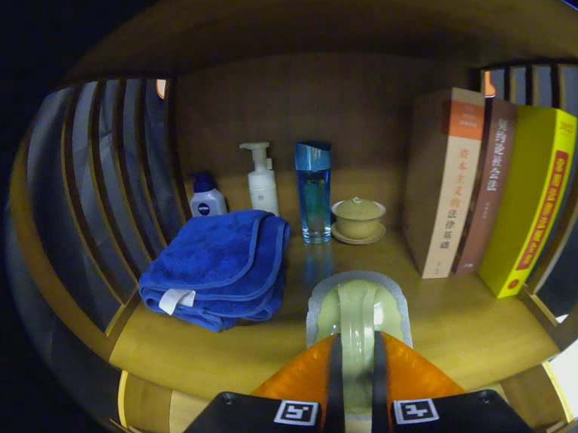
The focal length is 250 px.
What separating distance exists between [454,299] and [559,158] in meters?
0.232

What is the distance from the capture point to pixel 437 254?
0.265m

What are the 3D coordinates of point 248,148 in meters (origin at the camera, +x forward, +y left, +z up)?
(0.386, 0.070, 0.126)

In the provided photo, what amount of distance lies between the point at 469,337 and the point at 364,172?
333 millimetres

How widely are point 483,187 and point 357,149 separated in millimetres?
222

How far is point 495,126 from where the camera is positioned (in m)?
0.180

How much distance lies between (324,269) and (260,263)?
0.354 feet

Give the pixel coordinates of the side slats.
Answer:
[97, 183]

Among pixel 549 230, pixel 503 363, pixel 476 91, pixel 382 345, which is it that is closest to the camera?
pixel 382 345

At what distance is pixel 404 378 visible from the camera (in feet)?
0.234

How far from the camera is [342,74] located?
1.092ft

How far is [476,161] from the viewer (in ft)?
0.660

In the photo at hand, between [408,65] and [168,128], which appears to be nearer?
[408,65]

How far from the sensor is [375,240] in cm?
37.1

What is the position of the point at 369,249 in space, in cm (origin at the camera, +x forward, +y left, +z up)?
(36.9, -12.5, -6.0)

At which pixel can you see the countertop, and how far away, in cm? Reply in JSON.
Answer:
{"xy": [455, 320], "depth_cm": 20.2}

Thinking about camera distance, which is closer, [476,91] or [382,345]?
[382,345]

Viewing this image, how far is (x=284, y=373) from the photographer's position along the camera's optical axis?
89 mm

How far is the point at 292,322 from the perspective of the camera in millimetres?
248
